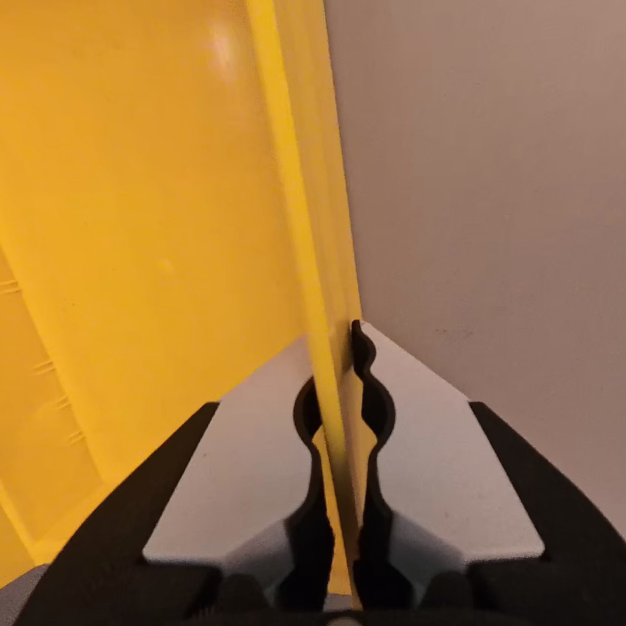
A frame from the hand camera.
Straight-line distance, the yellow bin at pixel column 101, row 188 to pixel column 60, row 82: 4.2 cm.
Straight-line distance, pixel column 109, row 237 to pixel column 152, row 278: 2.7 cm.
Straight-line distance, pixel column 446, row 23 to pixel column 408, row 25: 1.3 cm.
